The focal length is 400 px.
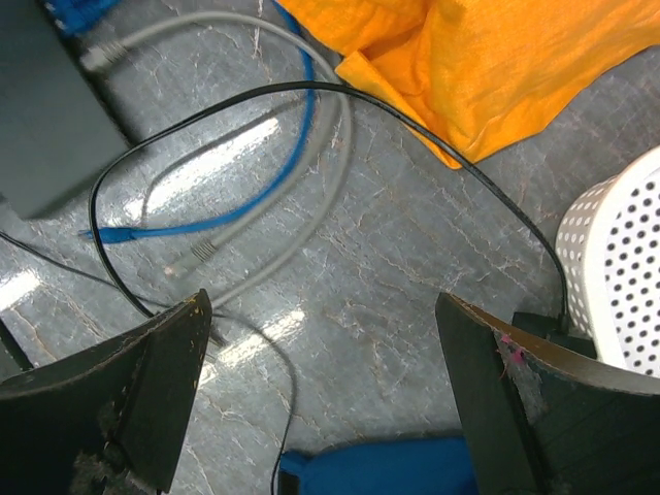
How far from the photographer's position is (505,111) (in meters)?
0.27

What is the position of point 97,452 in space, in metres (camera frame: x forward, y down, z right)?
(0.077, 0.039, -0.044)

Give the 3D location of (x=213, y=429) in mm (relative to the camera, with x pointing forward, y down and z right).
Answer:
(336, 152, -96)

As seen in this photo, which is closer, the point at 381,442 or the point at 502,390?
the point at 502,390

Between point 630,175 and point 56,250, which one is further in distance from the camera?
point 56,250

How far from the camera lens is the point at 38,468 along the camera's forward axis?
0.06m

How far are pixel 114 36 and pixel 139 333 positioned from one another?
294mm

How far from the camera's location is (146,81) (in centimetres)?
30.7

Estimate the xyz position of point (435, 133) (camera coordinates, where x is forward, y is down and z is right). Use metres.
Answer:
(0.293, -0.084, 0.078)

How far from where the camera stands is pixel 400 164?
0.31 metres

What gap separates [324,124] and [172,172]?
0.406 ft

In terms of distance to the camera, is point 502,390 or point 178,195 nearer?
point 502,390

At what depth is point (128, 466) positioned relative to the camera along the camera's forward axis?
0.291ft

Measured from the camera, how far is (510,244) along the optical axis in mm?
314

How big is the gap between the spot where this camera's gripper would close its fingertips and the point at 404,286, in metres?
0.18

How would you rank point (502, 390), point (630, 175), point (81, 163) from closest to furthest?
point (502, 390) < point (630, 175) < point (81, 163)

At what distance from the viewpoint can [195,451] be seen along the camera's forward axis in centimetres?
33.9

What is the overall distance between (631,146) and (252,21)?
30.3 cm

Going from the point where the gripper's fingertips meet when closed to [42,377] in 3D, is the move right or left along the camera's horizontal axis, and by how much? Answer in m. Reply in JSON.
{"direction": "left", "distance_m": 0.052}

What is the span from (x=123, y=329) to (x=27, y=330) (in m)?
0.08

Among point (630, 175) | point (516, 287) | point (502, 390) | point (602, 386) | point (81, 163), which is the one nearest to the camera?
point (602, 386)

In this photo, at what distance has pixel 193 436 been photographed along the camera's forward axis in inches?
13.29

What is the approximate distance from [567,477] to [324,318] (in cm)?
25.6

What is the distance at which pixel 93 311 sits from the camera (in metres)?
0.33

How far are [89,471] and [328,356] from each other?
0.854 ft

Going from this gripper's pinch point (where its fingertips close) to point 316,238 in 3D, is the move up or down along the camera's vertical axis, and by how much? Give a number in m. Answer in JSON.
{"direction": "up", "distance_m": 0.028}

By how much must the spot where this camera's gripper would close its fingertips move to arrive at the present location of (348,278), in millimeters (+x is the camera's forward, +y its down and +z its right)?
(171, 3, 18)
